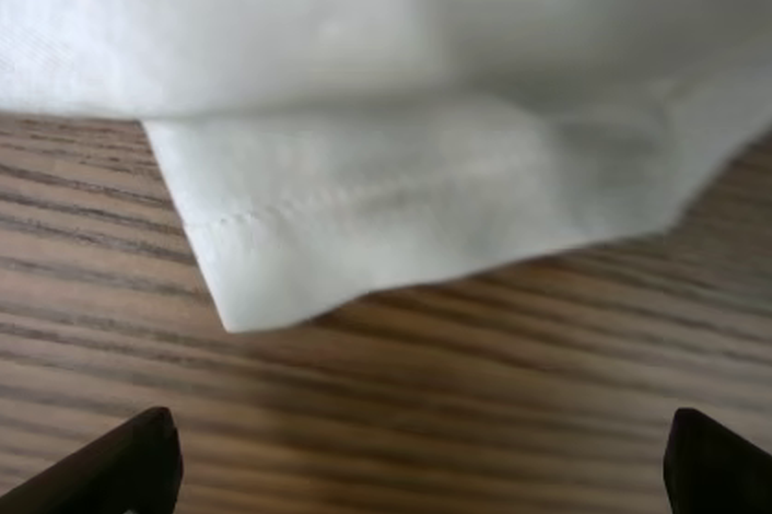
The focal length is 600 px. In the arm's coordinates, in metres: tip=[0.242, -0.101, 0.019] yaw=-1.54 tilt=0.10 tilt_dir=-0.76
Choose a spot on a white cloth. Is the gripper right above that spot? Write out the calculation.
White cloth: at (446, 81)
Spot straight below the gripper: (414, 336)
Gap right in the picture ~ 0.005 m
Gap up in the picture ~ 0.052 m
Picture right, in the arm's axes = (cos(yaw), sin(yaw)) = (cos(-1.54), sin(-1.54)) = (0.031, -1.000)
Picture up, in the arm's axes = (-sin(yaw), cos(yaw)) = (1.000, 0.031)
Move = gap right * picture right + gap up * picture up = 0.005 * (0.031, -1.000) + 0.052 * (1.000, 0.031) = (0.052, -0.003) m
Target = tip + move = (0.242, -0.101) + (0.052, -0.003) = (0.294, -0.104) m
Length of the move = sqrt(0.052**2 + (-0.003)**2) = 0.052 m
Lined up (within 0.02 m)? 0.052 >= 0.02, so no
